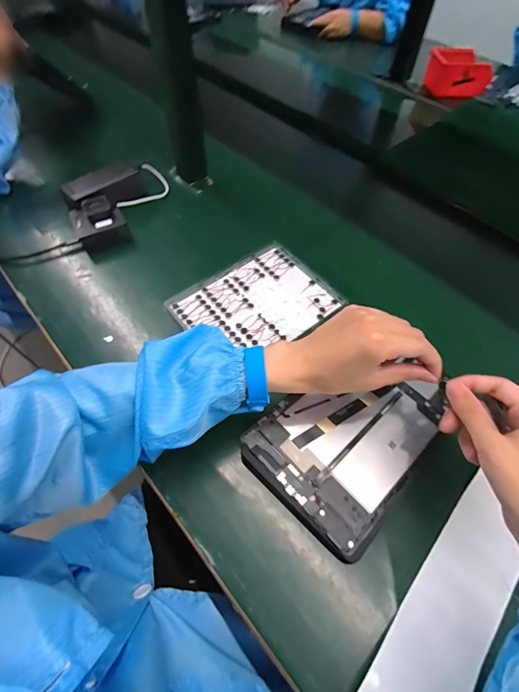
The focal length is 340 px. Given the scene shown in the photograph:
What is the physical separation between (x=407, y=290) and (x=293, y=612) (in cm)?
55.5

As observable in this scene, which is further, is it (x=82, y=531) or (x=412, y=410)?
(x=82, y=531)

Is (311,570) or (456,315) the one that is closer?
(311,570)

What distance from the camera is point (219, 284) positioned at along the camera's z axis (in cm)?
51.2

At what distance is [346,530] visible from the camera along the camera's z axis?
0.319m

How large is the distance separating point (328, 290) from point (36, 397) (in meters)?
0.388

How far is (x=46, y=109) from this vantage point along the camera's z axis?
741 millimetres

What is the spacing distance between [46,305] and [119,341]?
0.138m

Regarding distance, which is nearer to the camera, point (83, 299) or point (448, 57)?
point (83, 299)

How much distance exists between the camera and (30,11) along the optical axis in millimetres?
1150

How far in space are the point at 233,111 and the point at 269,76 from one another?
0.649 metres

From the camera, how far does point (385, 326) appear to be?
0.932 feet

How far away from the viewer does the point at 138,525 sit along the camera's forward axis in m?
0.495

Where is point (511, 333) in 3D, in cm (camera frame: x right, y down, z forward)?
(46.0, -2.3, 61.3)

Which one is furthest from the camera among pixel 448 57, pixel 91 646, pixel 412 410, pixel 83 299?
pixel 448 57

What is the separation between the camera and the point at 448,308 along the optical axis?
65.3cm

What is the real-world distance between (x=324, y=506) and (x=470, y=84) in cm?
108.5

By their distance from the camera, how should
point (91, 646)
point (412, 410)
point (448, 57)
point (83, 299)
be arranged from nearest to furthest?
point (91, 646) < point (412, 410) < point (83, 299) < point (448, 57)

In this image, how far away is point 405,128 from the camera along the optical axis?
1.008m

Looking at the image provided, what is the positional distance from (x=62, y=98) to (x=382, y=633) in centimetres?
106.4

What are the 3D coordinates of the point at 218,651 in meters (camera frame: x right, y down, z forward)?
(-0.048, 0.353, 0.389)

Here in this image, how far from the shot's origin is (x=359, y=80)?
1216 mm

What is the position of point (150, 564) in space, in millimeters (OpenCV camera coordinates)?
(-135, 272, 419)
